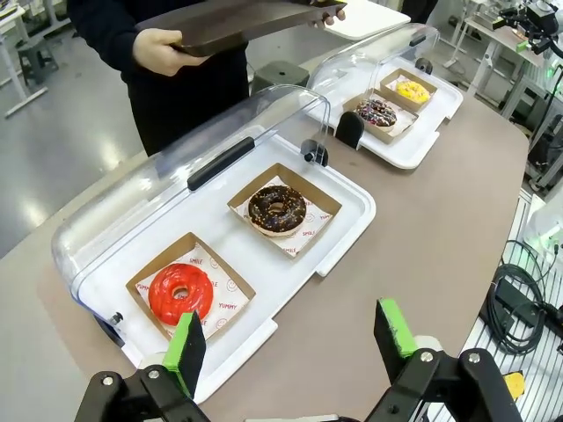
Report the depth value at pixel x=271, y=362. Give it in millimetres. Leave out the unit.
402
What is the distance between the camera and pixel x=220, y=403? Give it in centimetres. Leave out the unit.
36.4
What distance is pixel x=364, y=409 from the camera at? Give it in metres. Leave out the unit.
0.370
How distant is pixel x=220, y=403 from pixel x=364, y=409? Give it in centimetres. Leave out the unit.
19.5
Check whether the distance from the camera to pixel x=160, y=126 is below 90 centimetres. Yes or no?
yes
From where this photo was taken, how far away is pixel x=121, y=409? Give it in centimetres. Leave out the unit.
8.0
